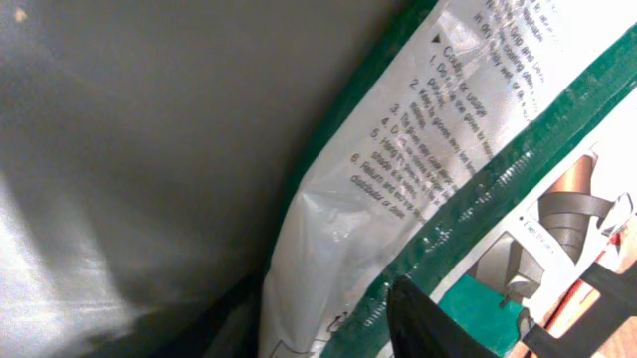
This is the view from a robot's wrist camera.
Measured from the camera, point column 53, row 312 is 2.6in away.
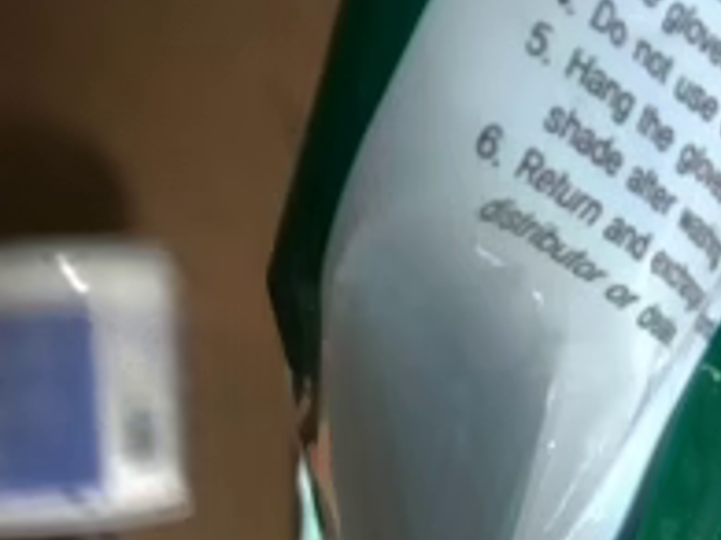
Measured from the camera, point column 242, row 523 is 18.5in away.
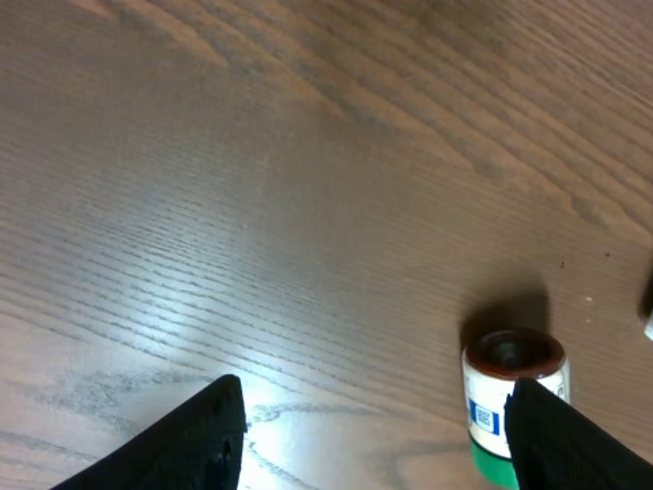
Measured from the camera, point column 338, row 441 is 12.4in away.
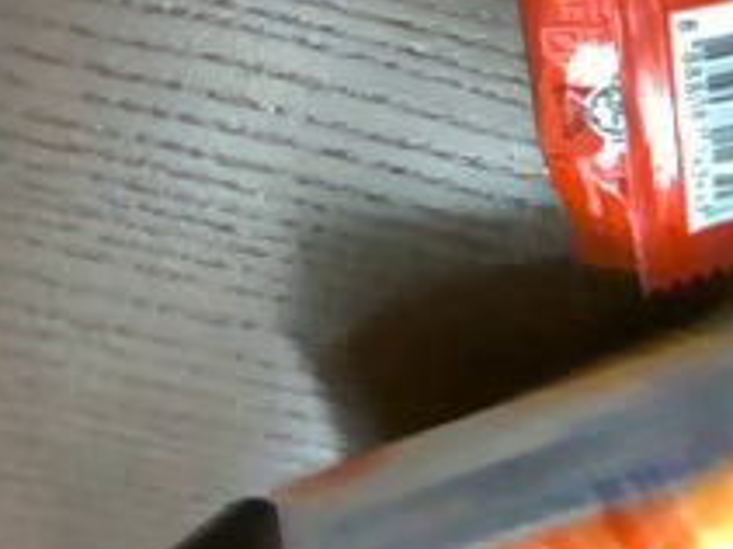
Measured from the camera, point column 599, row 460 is 5.7in away.
